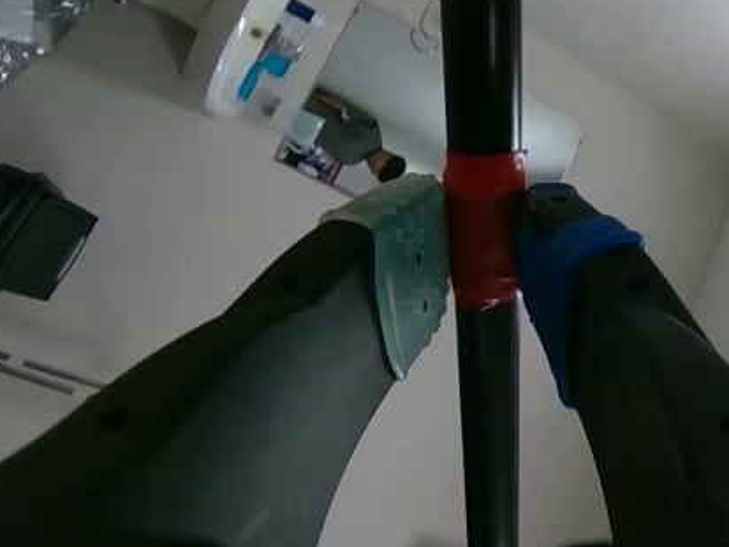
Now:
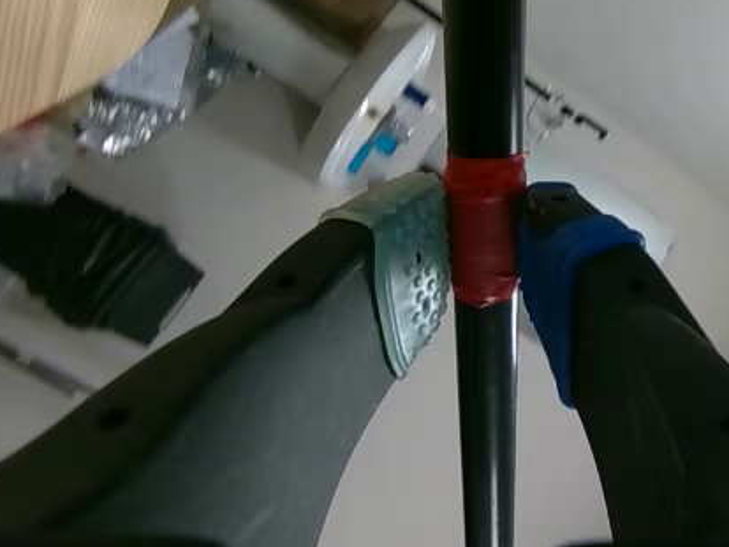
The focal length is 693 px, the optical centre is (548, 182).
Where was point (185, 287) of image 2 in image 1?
[79, 237]
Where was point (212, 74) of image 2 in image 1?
[67, 5]
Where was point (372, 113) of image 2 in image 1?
[256, 32]
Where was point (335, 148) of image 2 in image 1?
[217, 71]
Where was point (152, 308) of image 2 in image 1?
[44, 262]
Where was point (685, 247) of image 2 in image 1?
[594, 141]
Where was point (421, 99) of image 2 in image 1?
[307, 14]
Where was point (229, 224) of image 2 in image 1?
[118, 165]
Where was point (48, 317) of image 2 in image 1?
out of view
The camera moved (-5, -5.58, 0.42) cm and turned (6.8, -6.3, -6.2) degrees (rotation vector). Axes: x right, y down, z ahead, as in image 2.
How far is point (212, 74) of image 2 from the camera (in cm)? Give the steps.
Same point in image 1: (67, 5)
Lens distortion: too large to triangulate
Depth by eye: about 192.9 cm
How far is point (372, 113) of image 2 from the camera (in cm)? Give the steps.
Same point in image 1: (256, 32)
Lens distortion: small
Without the rotation = (256, 32) rotated by (-6.8, 6.3, 6.2) degrees = (359, 95)
Parallax in y = 95 - 113 = -18 px
Pixels from centre = 95 - 182 = -87 px
Depth = (focal length * move down - pixels from centre * move ahead) / parallax = (693 * (-5.58) - (-87) * 0.42) / (-18) = (-3866.94 - (-36.54)) / (-18) = -3830.4 / (-18) = 212.8 cm
